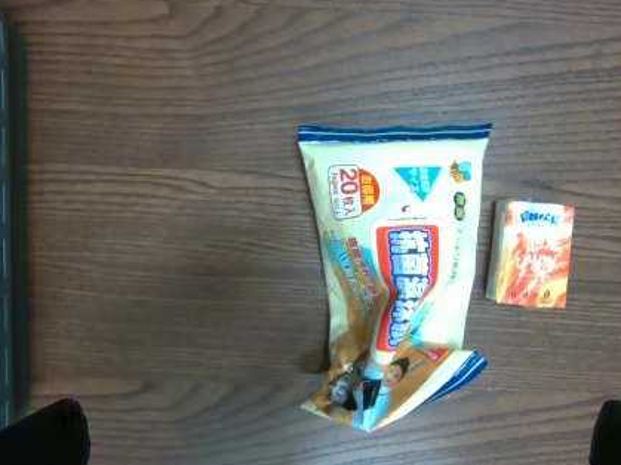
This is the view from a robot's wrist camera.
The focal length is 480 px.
[request] Relative to the snack pouch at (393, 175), does the gripper go toward or away from it when sliding slightly left in the camera's view?
A) away from
B) toward
[reply] A) away from
[request] If the gripper drifted off the orange packet at (528, 277) and ended up over the snack pouch, which way did it drift, right or left?
A) left
B) right
[reply] A) left
[request] Which of the snack pouch or the orange packet at (528, 277) has the larger y coordinate if y increases upward in the image?
A) the snack pouch
B) the orange packet
[reply] A) the snack pouch
[request] If the photo were flipped upside down, which of the orange packet at (528, 277) or the snack pouch would end up nearer the top edge?
A) the snack pouch
B) the orange packet
[reply] B) the orange packet
[request] A hand reaching in from which edge of the photo is more likely to knock the orange packet at (528, 277), left or right?
A) left
B) right
[reply] B) right
